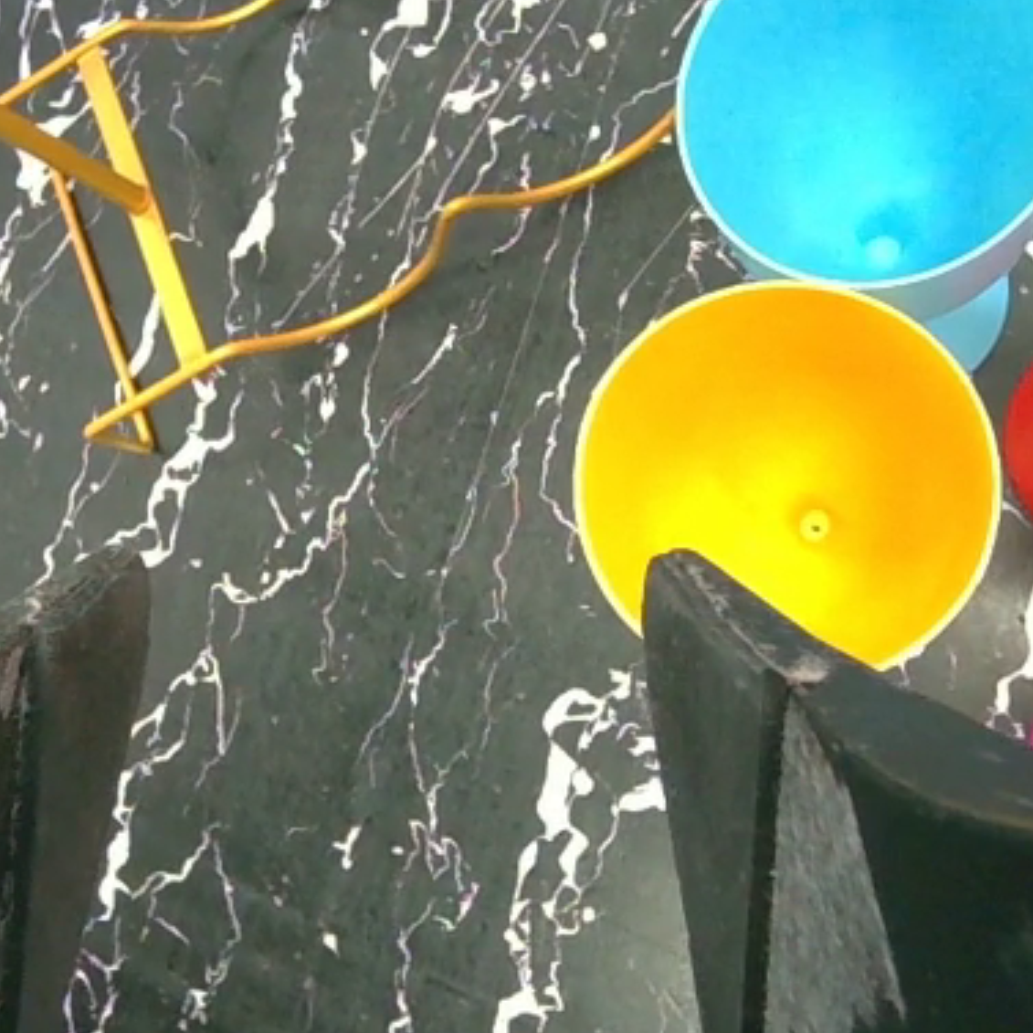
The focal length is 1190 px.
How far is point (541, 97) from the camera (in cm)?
45.2
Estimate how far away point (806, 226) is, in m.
0.327
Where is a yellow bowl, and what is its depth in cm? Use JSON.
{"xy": [785, 434], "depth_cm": 30.2}
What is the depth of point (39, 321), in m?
0.523
